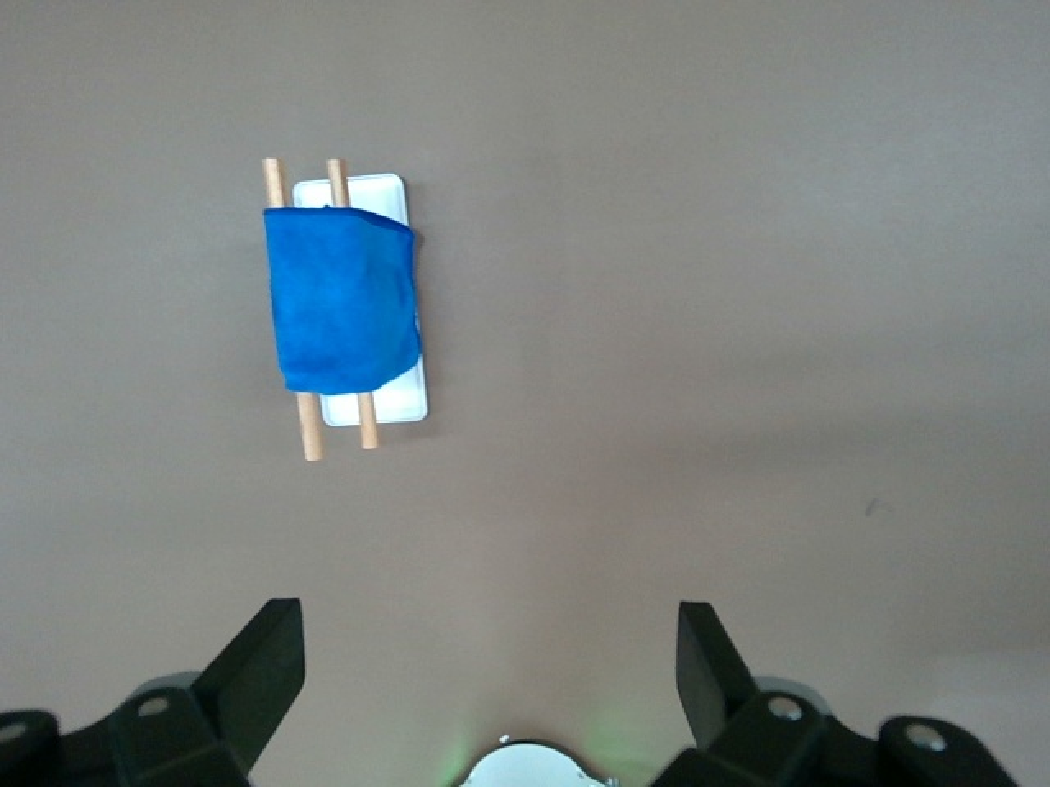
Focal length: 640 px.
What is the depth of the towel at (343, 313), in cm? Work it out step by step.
True size: about 14.8 cm
Opposite edges: (338, 208), (347, 392)
Size in the image = sqrt((347 - 338)^2 + (392 - 208)^2) = 184 px
Distance from the camera = focal length * true size / size in the image = 640 * 14.8 / 184 = 51.5 cm
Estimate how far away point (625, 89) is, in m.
0.590
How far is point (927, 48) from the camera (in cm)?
57.4
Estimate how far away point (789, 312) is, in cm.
62.1
